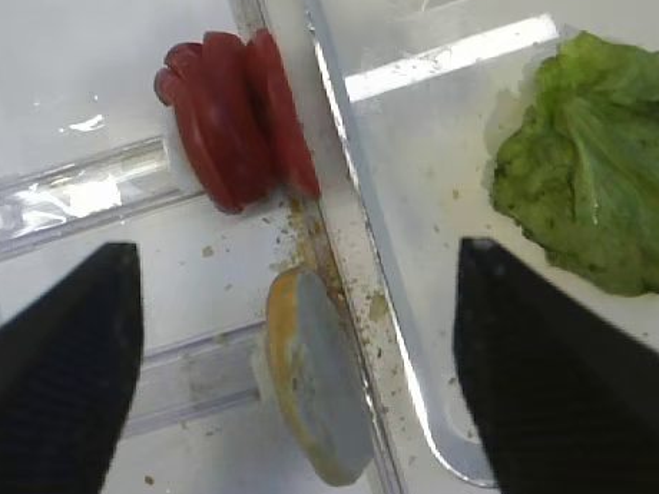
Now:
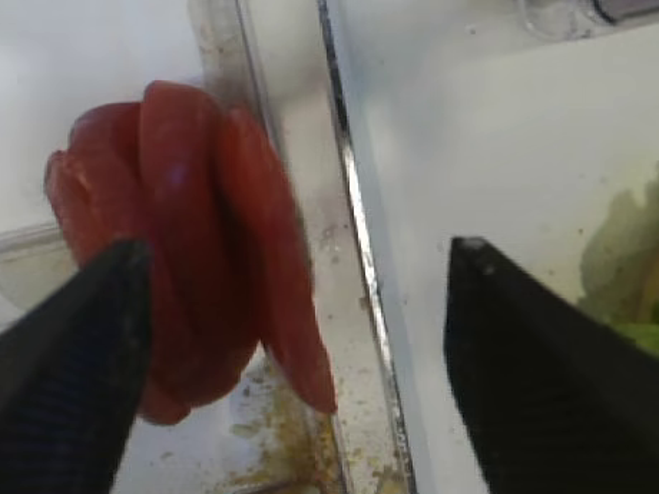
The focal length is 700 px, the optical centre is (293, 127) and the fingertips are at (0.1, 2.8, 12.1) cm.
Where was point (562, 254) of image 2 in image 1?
[471, 132]
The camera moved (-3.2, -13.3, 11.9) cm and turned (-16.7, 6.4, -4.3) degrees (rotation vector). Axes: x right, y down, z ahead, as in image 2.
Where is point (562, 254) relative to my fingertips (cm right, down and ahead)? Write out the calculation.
Same point in image 1: (471, 132)
Lens distortion: small
Without the rotation = (471, 132) rotated by (16.7, -6.4, 4.3) degrees = (401, -64)
Disparity in y = -64 - 254 = -318 px
Pixels from centre = -64 - 127 = -191 px
Depth = (focal length * move down - pixels from centre * move ahead) / disparity = (700 * (-13.3) - (-191) * 11.9) / (-318) = (-9310 - (-2272.9)) / (-318) = -7037.1 / (-318) = 22.1 cm
Right of the camera = (x - centre x) * depth / focal length = (562 - 293) * 22.1 / 700 = 8.5 cm
Down from the camera = (y - centre y) * depth / focal length = (254 - 127) * 22.1 / 700 = 4.0 cm
From the fingertips = (right, down, depth) - fingertips = (8.5, 4.0, 22.1) - (0.1, 2.8, 12.1) = (8.4, 1.2, 10.0) cm
Between the fingers? no
